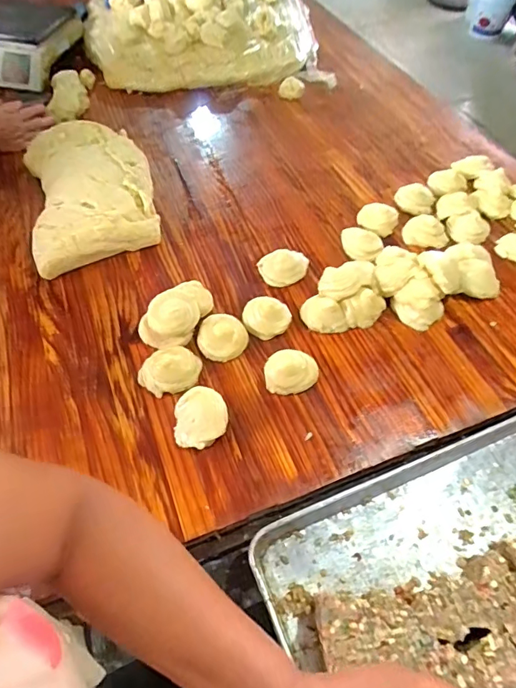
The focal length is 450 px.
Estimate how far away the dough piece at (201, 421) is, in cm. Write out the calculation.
Edge pixels: (201, 385), (201, 450)
Actual span ≈ 9.1 cm
Span in the image = 450 - 385 = 65 px
Depth = focal length * actual span / span in the image = 450 * 9.1 / 65 = 63.0 cm
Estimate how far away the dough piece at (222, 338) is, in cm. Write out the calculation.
Edge pixels: (196, 338), (249, 338)
Actual span ≈ 8.6 cm
Span in the image = 249 - 196 = 53 px
Depth = focal length * actual span / span in the image = 450 * 8.6 / 53 = 73.0 cm
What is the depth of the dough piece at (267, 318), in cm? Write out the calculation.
Edge pixels: (241, 318), (292, 318)
Actual span ≈ 8.5 cm
Span in the image = 292 - 241 = 51 px
Depth = focal length * actual span / span in the image = 450 * 8.5 / 51 = 75.0 cm
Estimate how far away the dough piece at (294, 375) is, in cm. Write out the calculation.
Edge pixels: (263, 372), (319, 372)
Actual span ≈ 8.7 cm
Span in the image = 319 - 263 = 56 px
Depth = focal length * actual span / span in the image = 450 * 8.7 / 56 = 69.9 cm
